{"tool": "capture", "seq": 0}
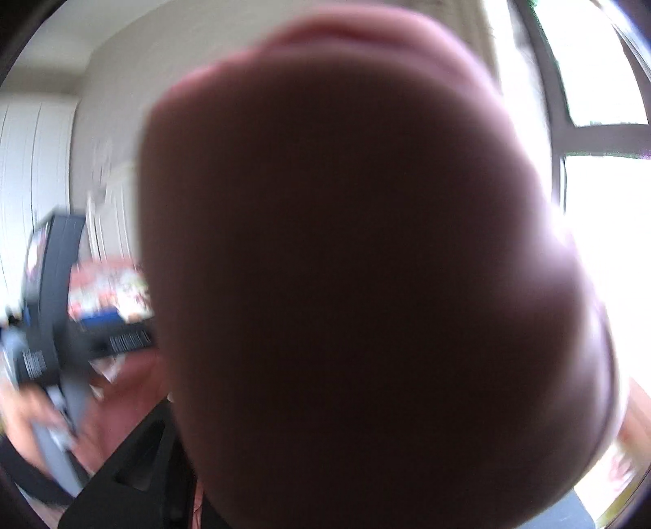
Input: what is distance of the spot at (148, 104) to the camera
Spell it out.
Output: One hundred eight centimetres
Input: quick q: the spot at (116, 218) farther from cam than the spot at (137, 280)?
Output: Yes
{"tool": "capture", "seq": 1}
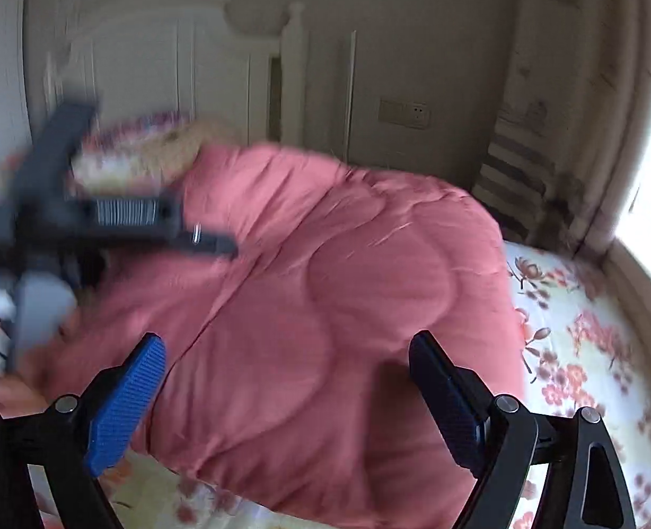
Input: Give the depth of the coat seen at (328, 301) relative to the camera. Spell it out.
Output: Fourteen centimetres
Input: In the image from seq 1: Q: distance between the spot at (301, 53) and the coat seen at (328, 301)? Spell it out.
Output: One hundred five centimetres
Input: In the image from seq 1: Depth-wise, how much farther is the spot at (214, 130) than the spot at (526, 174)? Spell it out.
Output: Thirty-three centimetres
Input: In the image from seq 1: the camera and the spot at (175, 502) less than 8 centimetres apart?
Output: No
